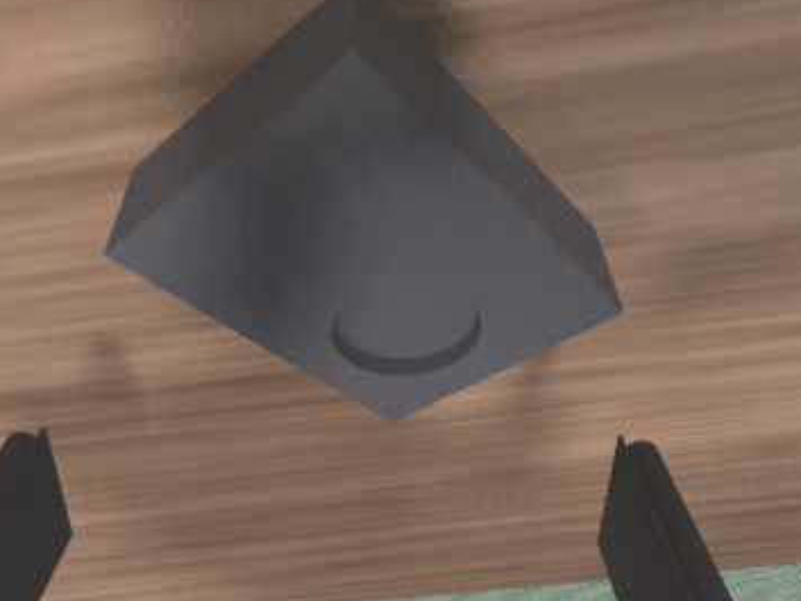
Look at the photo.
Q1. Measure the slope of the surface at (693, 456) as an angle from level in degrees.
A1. approximately 0°

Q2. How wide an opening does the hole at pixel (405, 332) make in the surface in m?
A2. approximately 0.024 m

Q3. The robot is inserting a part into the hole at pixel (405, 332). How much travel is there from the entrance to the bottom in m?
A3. approximately 0.004 m

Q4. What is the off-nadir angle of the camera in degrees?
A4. approximately 50°

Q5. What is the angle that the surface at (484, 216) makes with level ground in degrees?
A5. approximately 0°

